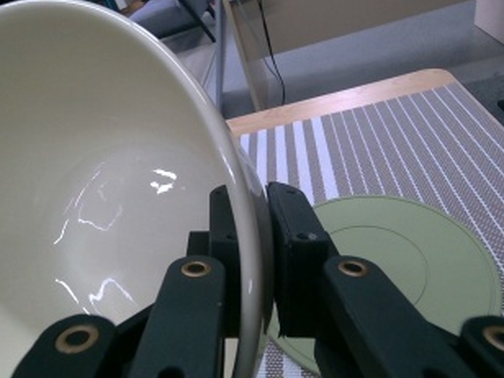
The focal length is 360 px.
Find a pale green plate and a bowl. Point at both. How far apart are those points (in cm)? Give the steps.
Pale green plate: pixel (388, 229), depth ≈ 27.4 cm
Bowl: pixel (58, 151), depth ≈ 17.5 cm
Difference across the image ≈ 21.4 cm
Depth difference = 27.4 − 17.5 = 9.9 cm
Straight-line distance = √(difference across the image² + depth difference²) = √(21.4² + 9.9²) = 23.6 cm
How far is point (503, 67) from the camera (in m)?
1.50
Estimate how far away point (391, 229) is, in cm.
27.2
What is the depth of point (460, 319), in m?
0.21
